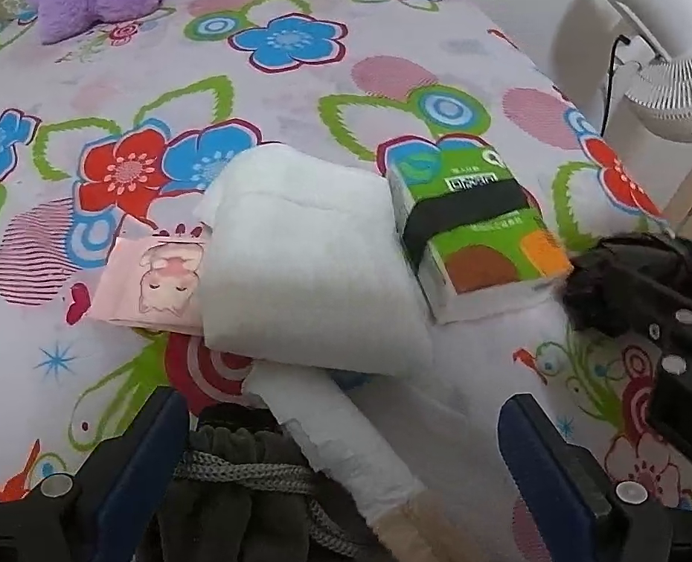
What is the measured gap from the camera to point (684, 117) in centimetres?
43.8

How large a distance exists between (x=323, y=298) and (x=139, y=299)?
75 mm

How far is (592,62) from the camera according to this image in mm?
659

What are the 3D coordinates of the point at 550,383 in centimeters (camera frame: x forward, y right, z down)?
(15.9, 7.8, 3.9)

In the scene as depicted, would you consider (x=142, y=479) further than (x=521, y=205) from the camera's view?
No

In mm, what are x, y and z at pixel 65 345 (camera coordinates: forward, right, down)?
(156, -111, 26)

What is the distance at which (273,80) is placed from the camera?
0.259 m

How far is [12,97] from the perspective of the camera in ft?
0.843

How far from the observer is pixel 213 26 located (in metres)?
0.305

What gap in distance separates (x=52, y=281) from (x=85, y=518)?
143 millimetres

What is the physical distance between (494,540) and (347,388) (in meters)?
0.074

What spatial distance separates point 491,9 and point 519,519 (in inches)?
25.15

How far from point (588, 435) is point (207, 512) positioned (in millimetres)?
134

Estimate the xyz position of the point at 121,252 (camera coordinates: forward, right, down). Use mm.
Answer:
(176, -94, -11)

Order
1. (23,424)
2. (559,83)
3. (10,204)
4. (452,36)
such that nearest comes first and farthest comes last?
(23,424), (10,204), (452,36), (559,83)

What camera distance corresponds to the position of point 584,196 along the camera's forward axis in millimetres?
218

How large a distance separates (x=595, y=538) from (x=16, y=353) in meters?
0.201

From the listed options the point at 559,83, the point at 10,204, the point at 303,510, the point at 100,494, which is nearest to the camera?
the point at 100,494

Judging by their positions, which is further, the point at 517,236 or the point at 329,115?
the point at 329,115

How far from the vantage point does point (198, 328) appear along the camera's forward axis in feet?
0.515

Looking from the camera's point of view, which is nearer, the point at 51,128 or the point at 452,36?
the point at 51,128

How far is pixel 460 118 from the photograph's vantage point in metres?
0.246

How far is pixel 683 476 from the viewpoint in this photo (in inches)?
5.34
